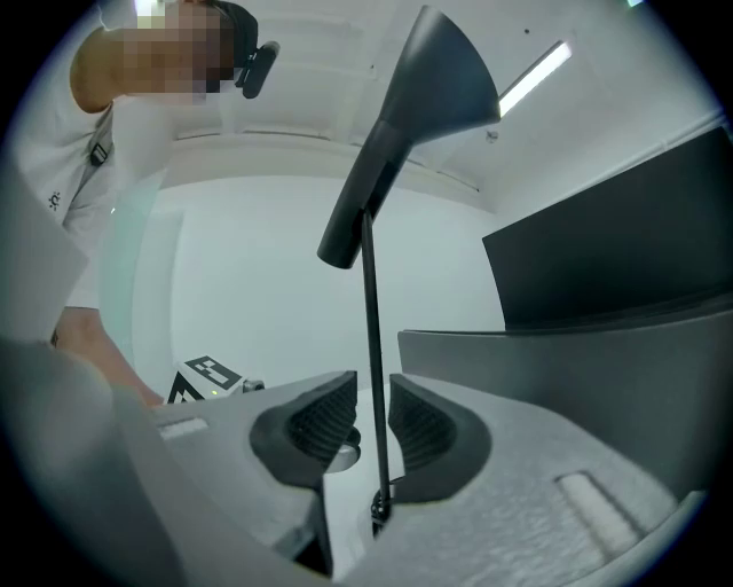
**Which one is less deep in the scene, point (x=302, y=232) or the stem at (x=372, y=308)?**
the stem at (x=372, y=308)

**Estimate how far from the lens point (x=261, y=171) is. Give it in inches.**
62.2 inches

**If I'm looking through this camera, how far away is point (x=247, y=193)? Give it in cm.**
130.0 centimeters

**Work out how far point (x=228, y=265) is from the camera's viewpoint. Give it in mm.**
1130 millimeters

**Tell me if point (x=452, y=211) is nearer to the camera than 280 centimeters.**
yes

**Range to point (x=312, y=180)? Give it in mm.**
1545 millimeters

